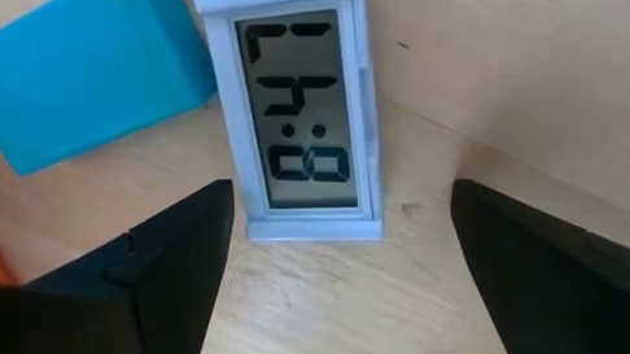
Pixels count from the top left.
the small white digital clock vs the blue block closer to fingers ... the small white digital clock
